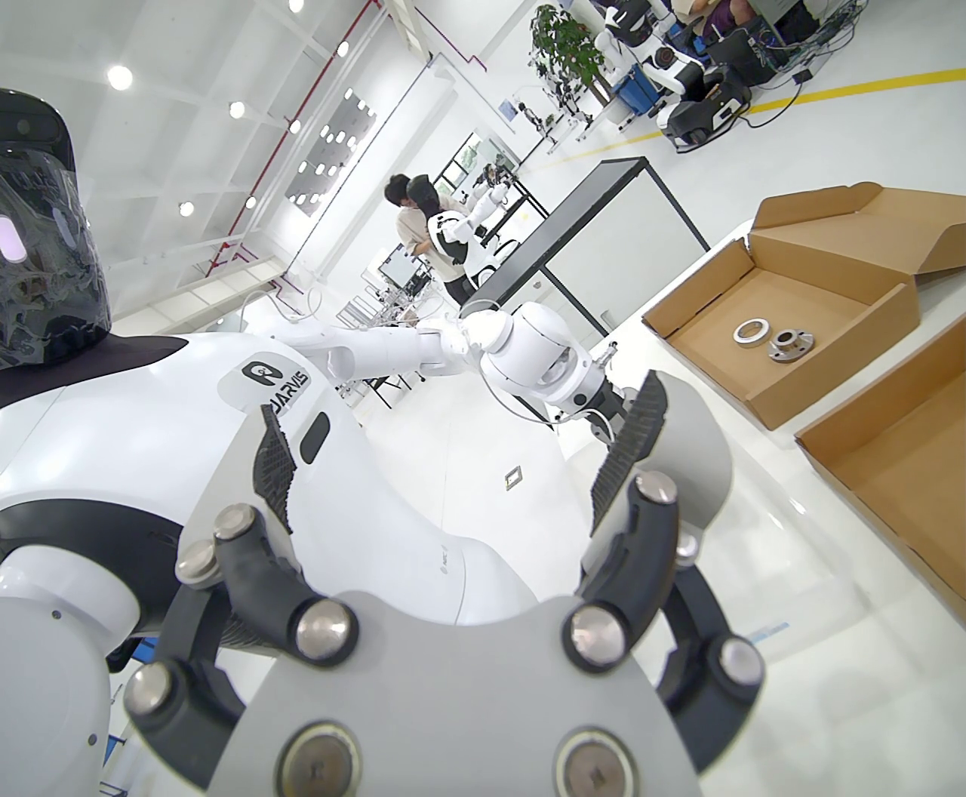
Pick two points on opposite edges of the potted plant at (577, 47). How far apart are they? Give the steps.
Real size ≈ 52.5 cm
Edge pixels: (560, 80), (587, 28)
Apparent size = √((587 - 560)² + (80 - 28)²) = 59 px
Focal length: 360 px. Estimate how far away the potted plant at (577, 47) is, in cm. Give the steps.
Distance from the camera = focal length × real size / apparent size = 360 × 52.5 / 59 = 320.3 cm
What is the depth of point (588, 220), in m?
0.972
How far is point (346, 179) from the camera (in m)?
5.086
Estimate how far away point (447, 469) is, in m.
2.774
